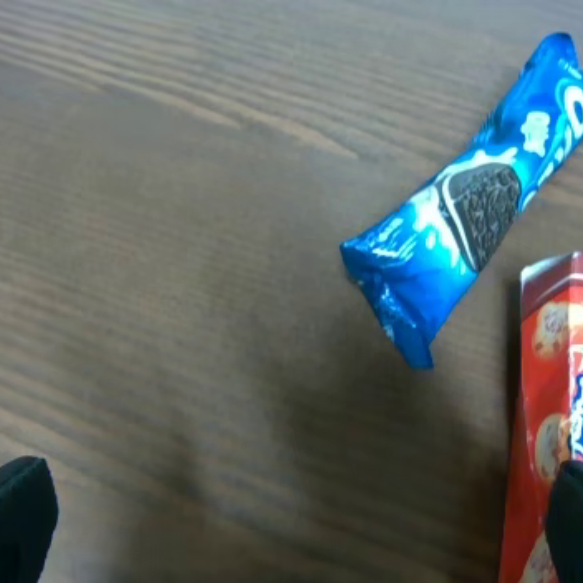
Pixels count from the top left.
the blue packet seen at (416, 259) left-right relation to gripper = Right.
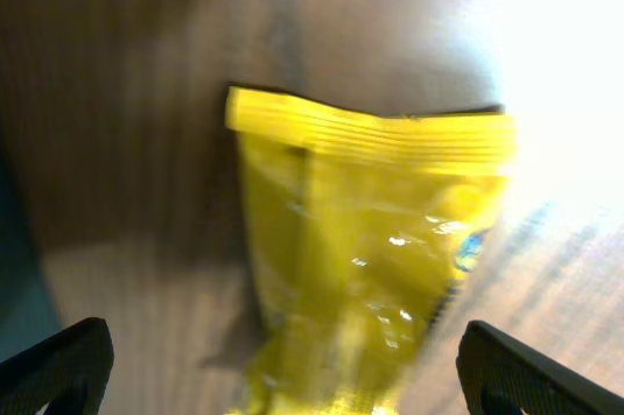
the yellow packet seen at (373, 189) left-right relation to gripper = Right.
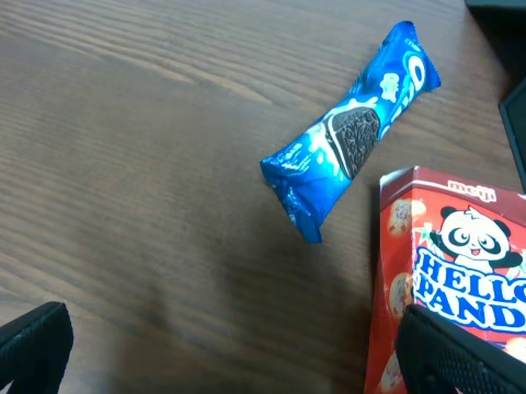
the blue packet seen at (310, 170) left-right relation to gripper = Right.
